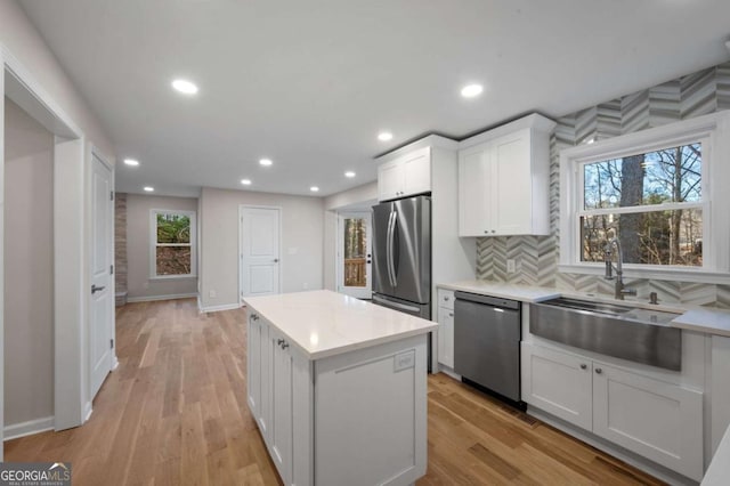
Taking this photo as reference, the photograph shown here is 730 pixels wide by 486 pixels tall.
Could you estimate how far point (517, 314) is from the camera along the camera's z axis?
7.49ft

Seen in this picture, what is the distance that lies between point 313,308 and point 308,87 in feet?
5.09

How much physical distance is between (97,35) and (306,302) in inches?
75.5

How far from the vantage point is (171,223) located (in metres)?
6.89

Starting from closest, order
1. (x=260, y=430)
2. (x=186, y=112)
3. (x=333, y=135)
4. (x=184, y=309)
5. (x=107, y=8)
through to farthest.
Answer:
1. (x=107, y=8)
2. (x=260, y=430)
3. (x=186, y=112)
4. (x=333, y=135)
5. (x=184, y=309)

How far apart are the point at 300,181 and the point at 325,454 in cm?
458

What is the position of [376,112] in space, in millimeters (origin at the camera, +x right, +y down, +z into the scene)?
(102, -1107, 2498)

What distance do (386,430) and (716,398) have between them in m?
1.66

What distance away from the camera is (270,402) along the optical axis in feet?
5.63

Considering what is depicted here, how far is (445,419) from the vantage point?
2211 millimetres

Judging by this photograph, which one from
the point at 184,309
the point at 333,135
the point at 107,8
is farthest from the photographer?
the point at 184,309

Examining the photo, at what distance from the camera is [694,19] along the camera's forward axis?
4.89 ft

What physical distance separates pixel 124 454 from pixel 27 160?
2.03m

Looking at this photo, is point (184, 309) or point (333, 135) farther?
point (184, 309)

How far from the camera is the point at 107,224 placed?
2.91 meters

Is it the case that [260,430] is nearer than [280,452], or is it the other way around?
[280,452]

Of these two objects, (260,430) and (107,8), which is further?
(260,430)

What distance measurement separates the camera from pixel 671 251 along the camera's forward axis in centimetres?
213

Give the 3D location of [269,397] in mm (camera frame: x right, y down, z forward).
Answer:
(-561, 910, 1735)

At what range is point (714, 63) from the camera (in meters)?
1.83

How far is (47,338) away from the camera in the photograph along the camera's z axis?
2.02 metres

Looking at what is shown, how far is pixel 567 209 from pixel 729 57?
1.23 meters

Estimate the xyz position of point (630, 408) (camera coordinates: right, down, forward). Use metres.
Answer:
(1.57, 0.98, 1.75)
